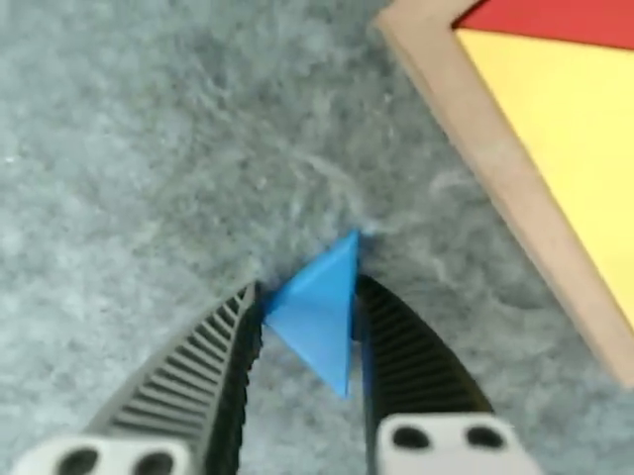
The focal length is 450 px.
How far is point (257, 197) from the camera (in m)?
0.110
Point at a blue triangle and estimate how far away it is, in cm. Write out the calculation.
Location: (309, 312)
Edges: (266, 308), (351, 314)
Apparent size = sqrt((351 - 266)**2 + (314 - 308)**2) = 85 px
Actual size ~ 2.2 cm
Depth = focal length * actual size / apparent size = 450 * 2.2 / 85 = 11.6 cm
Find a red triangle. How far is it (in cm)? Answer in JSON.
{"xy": [590, 22], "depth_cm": 8.8}
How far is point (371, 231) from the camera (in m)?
0.114
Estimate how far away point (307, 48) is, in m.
0.098
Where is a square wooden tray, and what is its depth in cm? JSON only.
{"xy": [417, 30], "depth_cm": 8.8}
